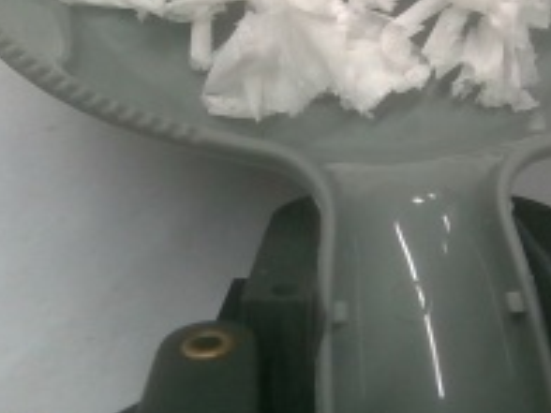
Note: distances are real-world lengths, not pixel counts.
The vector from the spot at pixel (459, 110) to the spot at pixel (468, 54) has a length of 12mm.
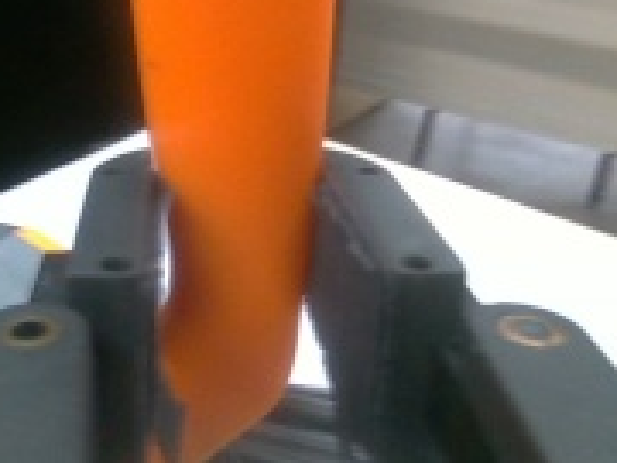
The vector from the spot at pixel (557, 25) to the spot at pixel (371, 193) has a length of 1488mm.
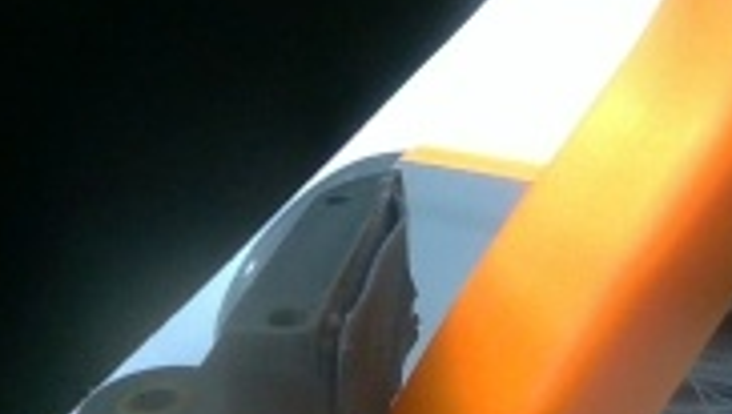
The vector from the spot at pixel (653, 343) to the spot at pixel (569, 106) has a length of 327mm.
